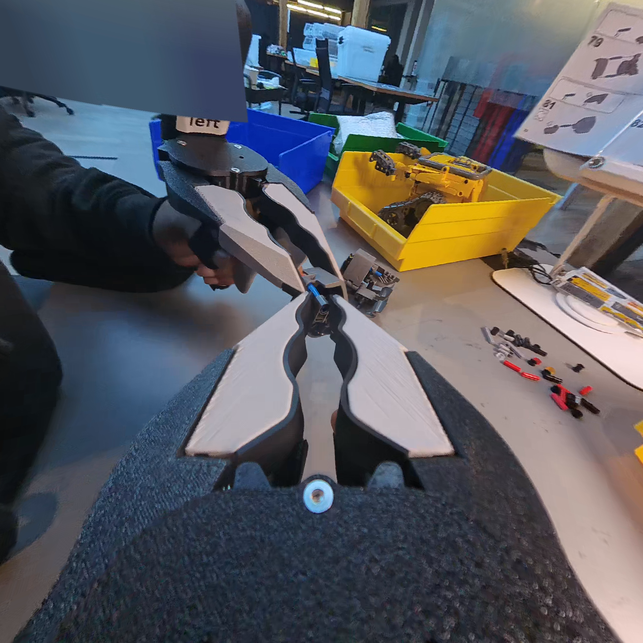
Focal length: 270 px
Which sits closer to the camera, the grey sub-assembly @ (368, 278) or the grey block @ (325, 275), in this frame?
grey block
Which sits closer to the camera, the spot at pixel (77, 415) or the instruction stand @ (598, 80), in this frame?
spot at pixel (77, 415)
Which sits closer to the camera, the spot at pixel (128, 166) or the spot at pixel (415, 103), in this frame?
spot at pixel (128, 166)
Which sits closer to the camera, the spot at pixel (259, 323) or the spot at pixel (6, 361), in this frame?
spot at pixel (6, 361)
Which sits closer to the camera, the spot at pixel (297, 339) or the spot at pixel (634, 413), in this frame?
spot at pixel (297, 339)
